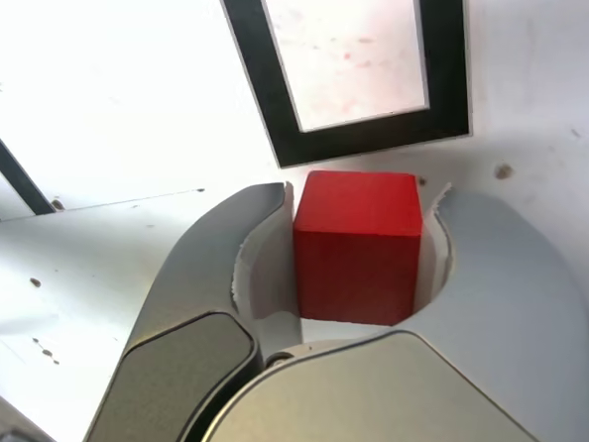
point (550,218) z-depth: 198mm.
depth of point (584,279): 215mm.
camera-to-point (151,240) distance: 266mm.
